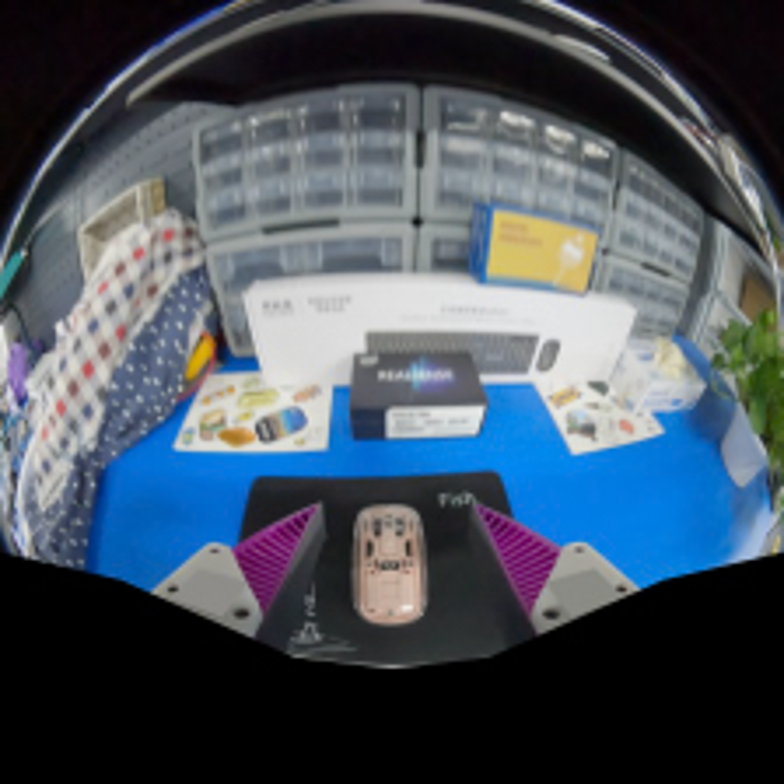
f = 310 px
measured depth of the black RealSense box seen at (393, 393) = 32.0 cm
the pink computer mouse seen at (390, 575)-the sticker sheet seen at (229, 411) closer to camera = the pink computer mouse
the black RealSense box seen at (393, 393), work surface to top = 5.6 cm
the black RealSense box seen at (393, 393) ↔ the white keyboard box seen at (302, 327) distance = 13.7 cm
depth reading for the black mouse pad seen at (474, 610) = 19.5 cm
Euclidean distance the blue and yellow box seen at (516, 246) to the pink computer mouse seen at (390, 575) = 33.9 cm
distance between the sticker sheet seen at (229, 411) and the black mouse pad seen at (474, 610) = 36.9 cm
